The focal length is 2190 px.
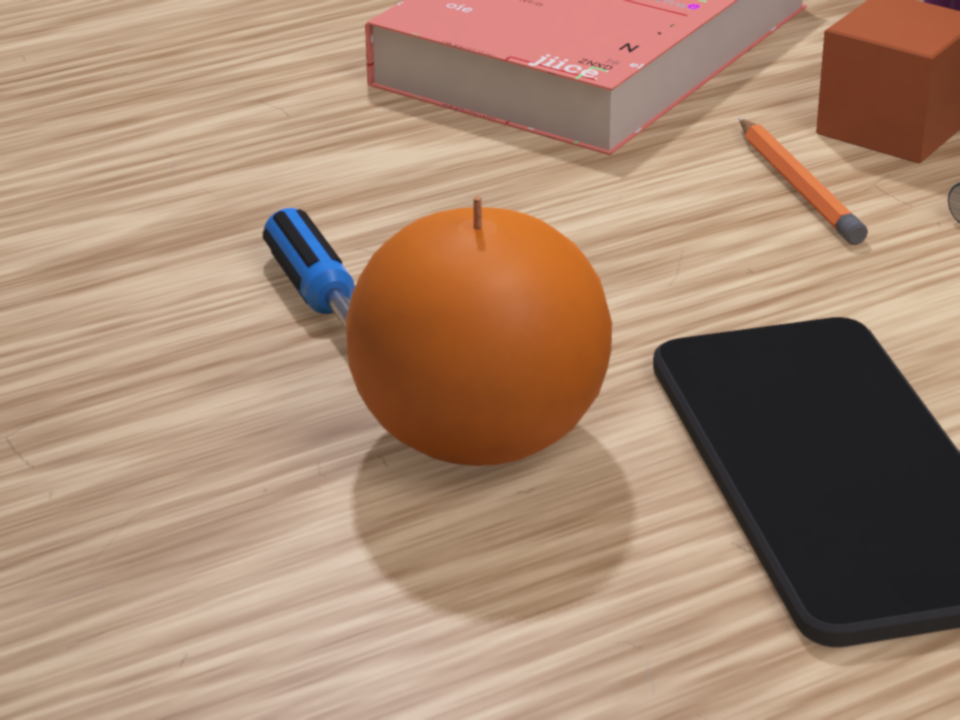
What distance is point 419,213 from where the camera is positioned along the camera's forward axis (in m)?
0.82

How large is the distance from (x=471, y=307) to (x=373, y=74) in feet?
0.98

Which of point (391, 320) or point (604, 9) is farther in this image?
point (604, 9)

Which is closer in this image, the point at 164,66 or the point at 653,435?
the point at 653,435

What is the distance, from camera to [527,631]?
616mm

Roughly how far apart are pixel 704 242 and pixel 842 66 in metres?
0.11

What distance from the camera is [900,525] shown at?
2.108 feet

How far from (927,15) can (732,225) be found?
12.7cm

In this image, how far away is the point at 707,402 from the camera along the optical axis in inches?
27.49

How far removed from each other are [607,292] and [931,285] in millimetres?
115

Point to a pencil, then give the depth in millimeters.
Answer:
(805, 183), 824 millimeters

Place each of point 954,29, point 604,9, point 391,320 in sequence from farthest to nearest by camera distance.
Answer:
point 604,9, point 954,29, point 391,320

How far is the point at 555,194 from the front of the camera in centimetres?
83.4

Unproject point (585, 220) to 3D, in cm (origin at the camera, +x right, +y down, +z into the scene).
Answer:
(3.9, -5.2, 81.7)

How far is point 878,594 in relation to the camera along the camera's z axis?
2.020 ft

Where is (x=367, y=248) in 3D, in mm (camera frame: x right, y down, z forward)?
(-41, -41, 801)

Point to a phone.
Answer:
(827, 473)

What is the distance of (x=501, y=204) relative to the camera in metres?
0.83

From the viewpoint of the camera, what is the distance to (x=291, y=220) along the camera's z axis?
78.1 cm
